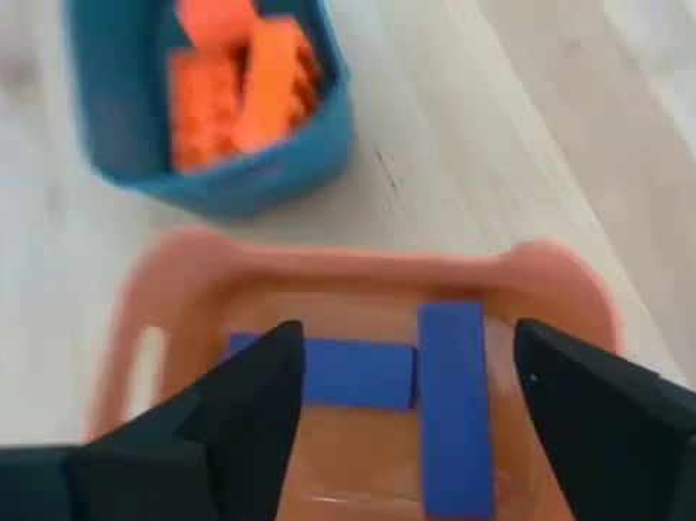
blue tray position in the image = (269, 167)
left or right the can at (368, 401) = Not in the image
